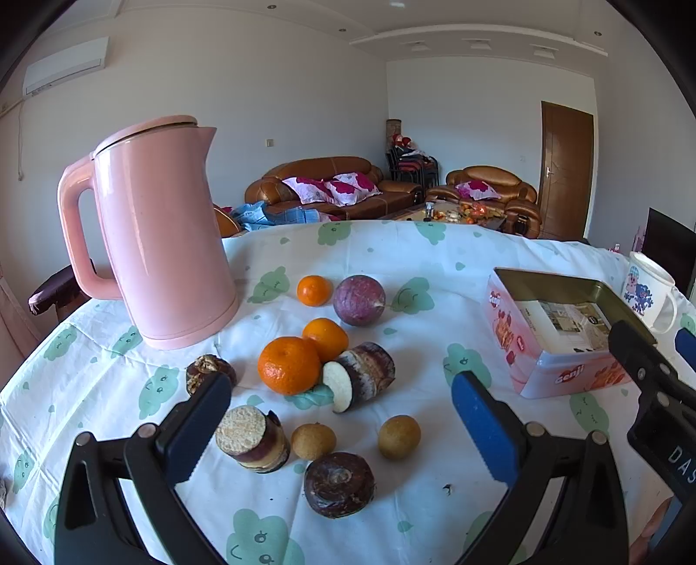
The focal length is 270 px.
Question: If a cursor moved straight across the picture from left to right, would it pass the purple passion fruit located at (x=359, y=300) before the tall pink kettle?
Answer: No.

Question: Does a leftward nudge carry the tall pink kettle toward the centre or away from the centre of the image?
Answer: Away from the centre.

